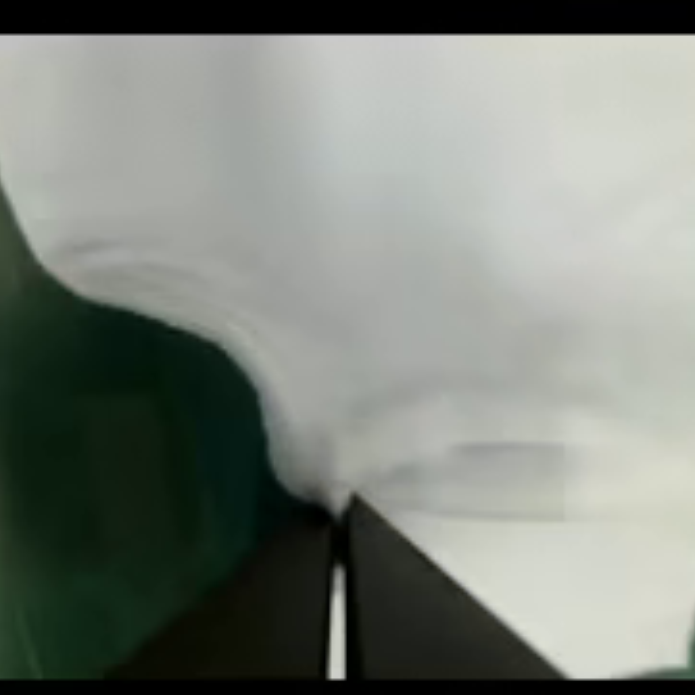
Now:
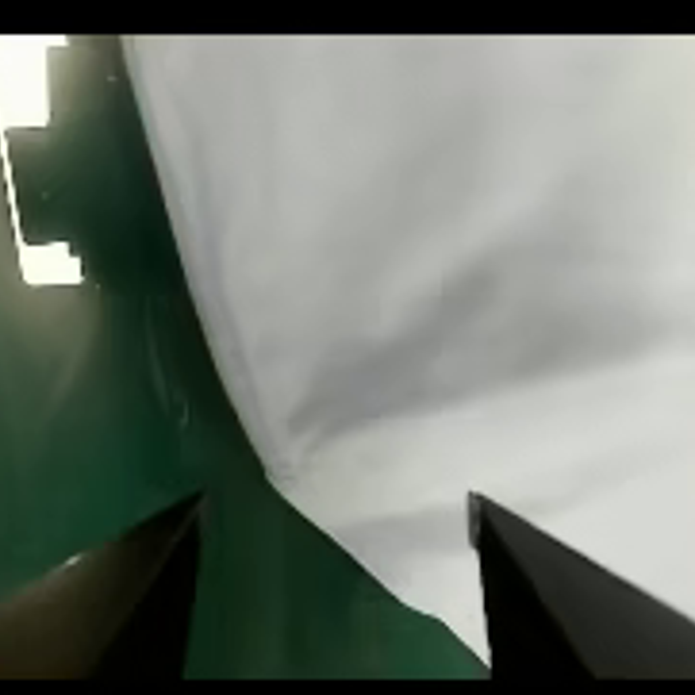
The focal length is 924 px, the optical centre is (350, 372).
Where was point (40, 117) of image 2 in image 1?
out of view
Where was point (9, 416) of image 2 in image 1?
out of view
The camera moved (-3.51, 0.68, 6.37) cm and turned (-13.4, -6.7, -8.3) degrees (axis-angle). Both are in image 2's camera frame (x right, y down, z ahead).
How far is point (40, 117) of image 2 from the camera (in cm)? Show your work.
Same point in image 1: out of view, so can't triangulate
Estimated depth ≈ 18.5 cm
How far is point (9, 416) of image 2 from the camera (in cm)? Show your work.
Same point in image 1: out of view, so can't triangulate
Estimated depth ≈ 21.6 cm
